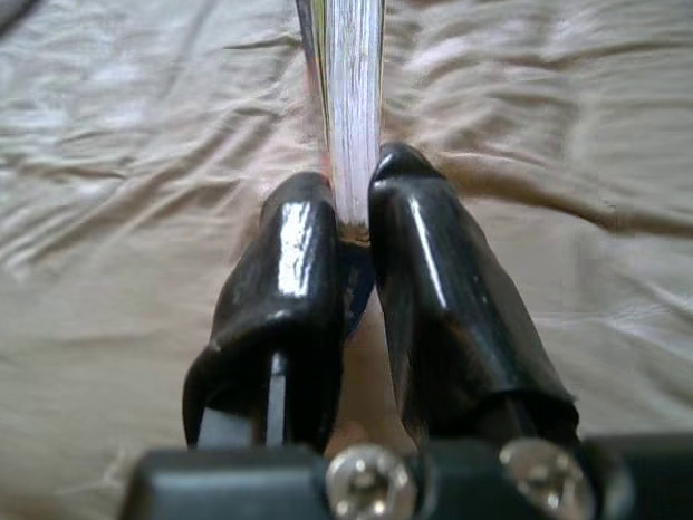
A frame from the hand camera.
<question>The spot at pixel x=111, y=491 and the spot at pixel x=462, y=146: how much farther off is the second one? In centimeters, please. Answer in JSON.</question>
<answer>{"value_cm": 8.9}</answer>
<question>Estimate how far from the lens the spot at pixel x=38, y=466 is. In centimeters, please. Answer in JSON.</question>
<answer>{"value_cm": 29.5}</answer>
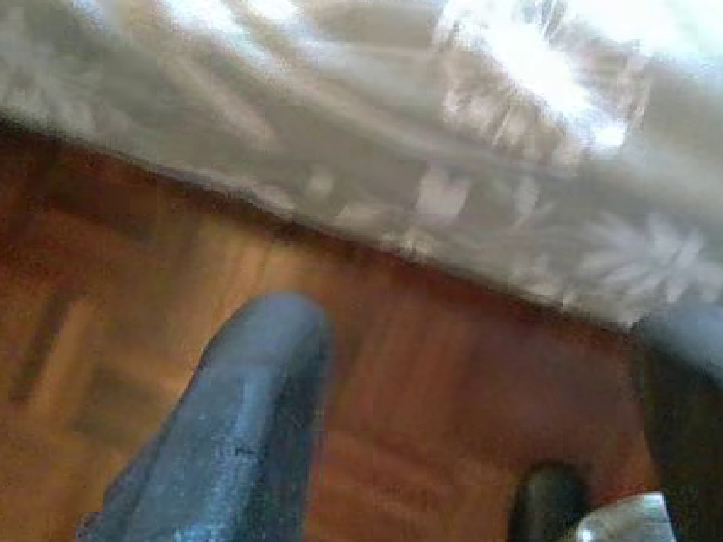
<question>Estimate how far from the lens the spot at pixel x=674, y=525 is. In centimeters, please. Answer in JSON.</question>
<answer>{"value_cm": 8.8}</answer>
